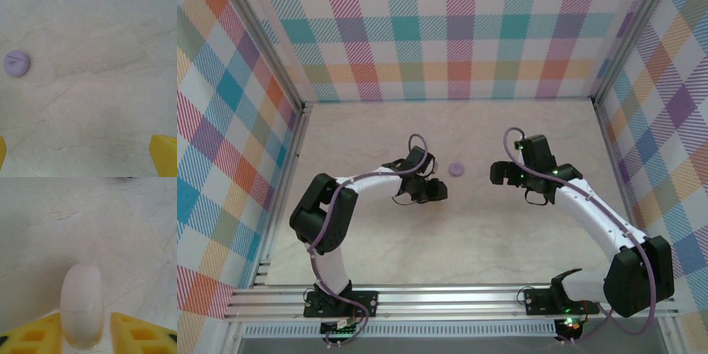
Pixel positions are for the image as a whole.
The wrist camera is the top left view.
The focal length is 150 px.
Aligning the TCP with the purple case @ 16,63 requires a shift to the left.
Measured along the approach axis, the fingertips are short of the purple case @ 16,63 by 186 millimeters.
